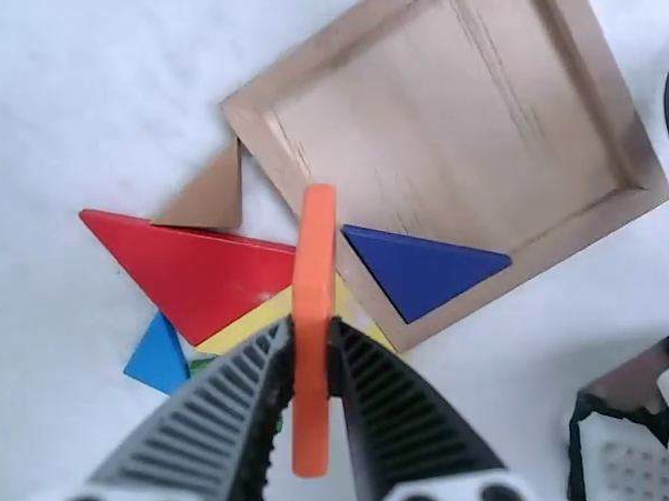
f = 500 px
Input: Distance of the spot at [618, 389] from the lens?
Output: Looks like 22.4 cm.
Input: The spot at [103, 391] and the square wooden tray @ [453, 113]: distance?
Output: About 19.5 cm apart.
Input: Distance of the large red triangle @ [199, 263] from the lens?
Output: Estimated at 19.9 cm.
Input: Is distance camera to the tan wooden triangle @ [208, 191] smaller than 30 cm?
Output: Yep.
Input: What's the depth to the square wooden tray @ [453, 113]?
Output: Around 18.7 cm.
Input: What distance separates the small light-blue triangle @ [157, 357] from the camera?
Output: Roughly 21.3 cm from the viewpoint.
